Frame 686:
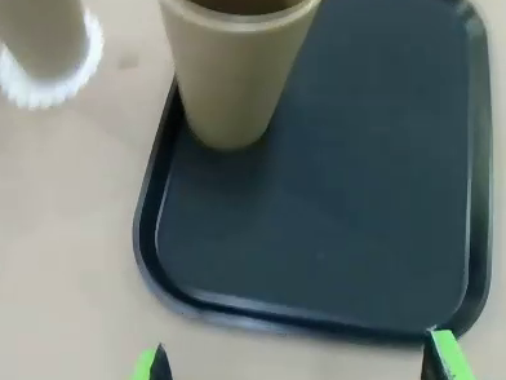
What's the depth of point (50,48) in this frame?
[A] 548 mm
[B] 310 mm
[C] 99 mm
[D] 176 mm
[B] 310 mm
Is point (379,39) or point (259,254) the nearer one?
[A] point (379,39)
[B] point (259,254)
[B] point (259,254)
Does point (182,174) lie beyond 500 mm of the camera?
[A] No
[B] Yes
[A] No
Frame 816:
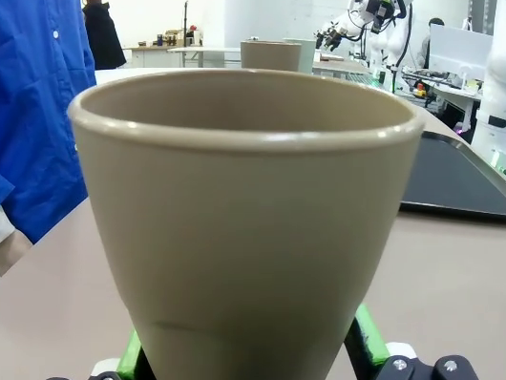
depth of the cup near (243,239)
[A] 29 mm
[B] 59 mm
[B] 59 mm
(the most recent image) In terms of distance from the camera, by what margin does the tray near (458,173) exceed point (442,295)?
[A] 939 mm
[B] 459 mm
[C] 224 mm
[C] 224 mm
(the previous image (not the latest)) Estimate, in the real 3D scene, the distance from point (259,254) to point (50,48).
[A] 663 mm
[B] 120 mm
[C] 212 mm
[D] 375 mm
[C] 212 mm
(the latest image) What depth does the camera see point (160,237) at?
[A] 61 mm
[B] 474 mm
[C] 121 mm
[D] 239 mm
[A] 61 mm
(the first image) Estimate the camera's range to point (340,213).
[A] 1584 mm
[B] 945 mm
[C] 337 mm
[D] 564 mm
[C] 337 mm
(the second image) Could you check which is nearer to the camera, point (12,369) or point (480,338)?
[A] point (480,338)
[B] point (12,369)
[B] point (12,369)
